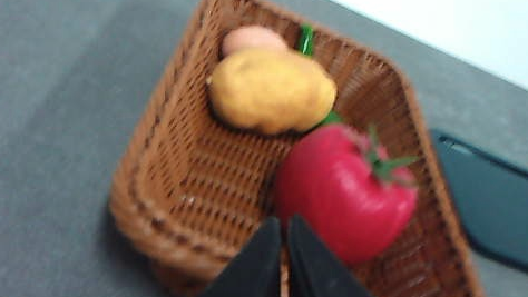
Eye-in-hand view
<question>Which is nearer to the fingers' tips: the tomato seen at 343,192 or the orange-yellow fruit seen at 271,90? Answer in a sentence.</question>
<answer>That would be the tomato.</answer>
